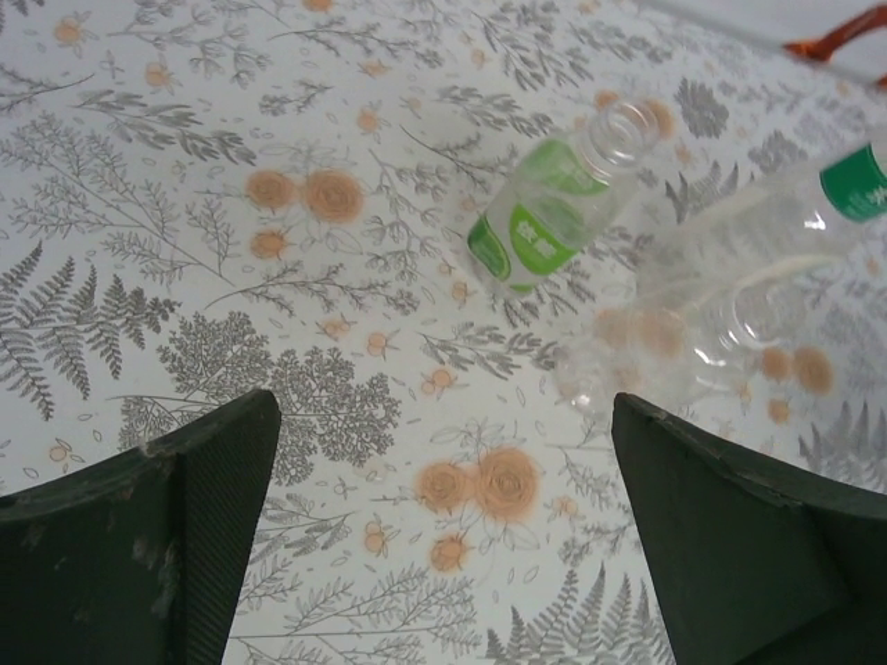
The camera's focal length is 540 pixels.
Quick sanity check: is the bottle at x=574, y=183 closer than 0.13 m to the end effector tips?
no
